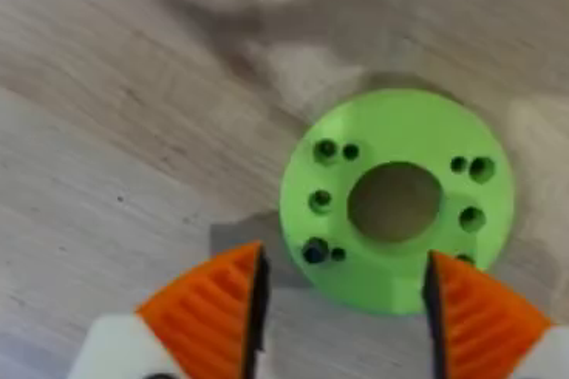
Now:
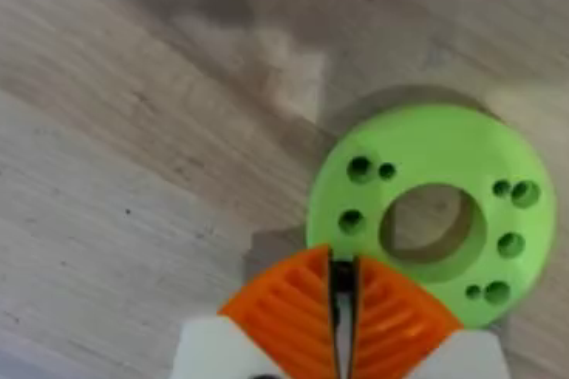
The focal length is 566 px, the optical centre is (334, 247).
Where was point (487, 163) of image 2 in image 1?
[446, 141]
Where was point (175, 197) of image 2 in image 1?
[162, 184]
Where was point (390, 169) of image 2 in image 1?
[354, 150]
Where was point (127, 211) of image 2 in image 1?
[119, 198]
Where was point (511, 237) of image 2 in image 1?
[472, 212]
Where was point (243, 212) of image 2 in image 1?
[225, 197]
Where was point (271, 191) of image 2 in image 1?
[250, 176]
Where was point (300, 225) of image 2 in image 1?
[276, 207]
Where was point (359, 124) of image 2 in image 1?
[328, 109]
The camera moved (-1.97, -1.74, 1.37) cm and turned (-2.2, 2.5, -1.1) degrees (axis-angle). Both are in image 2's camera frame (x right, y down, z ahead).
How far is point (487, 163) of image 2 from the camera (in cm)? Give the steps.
In image 1: (446, 141)
Lens distortion: small
Corrected for the turn = (446, 141) rotated by (2.2, -2.5, 1.1) degrees = (424, 121)
Shift in x = 424 - 487 = -63 px
Pixels from centre = 424 - 334 = 90 px
Depth = (focal length * move right - pixels from centre * move ahead) / shift = (566 * (-1.97) - 90 * 1.37) / (-63) = (-1115.02 - 123.3) / (-63) = -1238.32 / (-63) = 19.7 cm
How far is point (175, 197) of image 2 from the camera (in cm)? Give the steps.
In image 1: (162, 184)
Lens distortion: small
Corrected for the turn = (162, 184) rotated by (2.2, -2.5, 1.1) degrees = (135, 157)
Shift in x = 135 - 175 = -40 px
Pixels from centre = 135 - 334 = -199 px
Depth = (focal length * move right - pixels from centre * move ahead) / shift = (566 * (-1.97) - (-199) * 1.37) / (-40) = (-1115.02 - (-272.63)) / (-40) = -842.39 / (-40) = 21.1 cm
